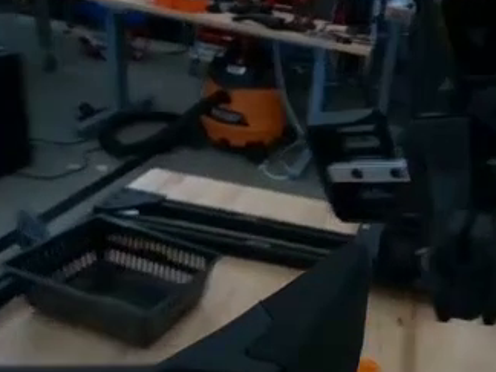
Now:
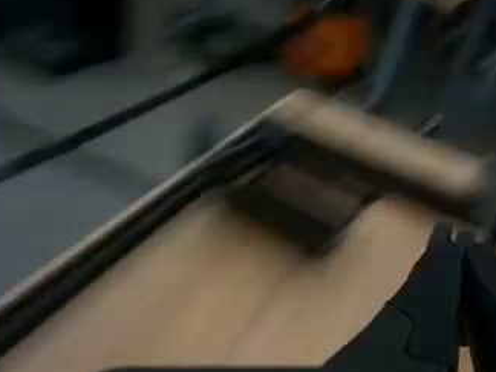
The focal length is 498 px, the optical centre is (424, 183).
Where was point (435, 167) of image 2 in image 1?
[309, 216]
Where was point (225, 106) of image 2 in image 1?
hidden
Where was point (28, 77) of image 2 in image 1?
out of view
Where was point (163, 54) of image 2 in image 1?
[72, 156]
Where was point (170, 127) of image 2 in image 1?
hidden
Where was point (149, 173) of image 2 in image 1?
hidden
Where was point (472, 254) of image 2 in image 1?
on the gripper
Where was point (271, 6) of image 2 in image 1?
[186, 89]
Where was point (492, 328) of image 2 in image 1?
on the gripper
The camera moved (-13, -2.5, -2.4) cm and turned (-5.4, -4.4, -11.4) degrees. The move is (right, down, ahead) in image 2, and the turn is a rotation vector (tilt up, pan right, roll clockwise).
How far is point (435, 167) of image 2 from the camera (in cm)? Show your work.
In image 1: (309, 216)
Lens distortion: small
Corrected for the turn = (309, 216) rotated by (5.4, 4.4, 11.4) degrees = (349, 150)
Parallax in x = 349 - 435 = -86 px
Pixels from centre = 349 - 424 = -75 px
Depth = (focal length · move right - pixels from centre · move ahead) / parallax = (498 · (-13) - (-75) · (-2.4)) / (-86) = (-6474 - 180) / (-86) = -6654 / (-86) = 77.4 cm
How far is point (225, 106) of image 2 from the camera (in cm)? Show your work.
In image 1: hidden, so can't triangulate
Depth by eye ≈ 241.3 cm
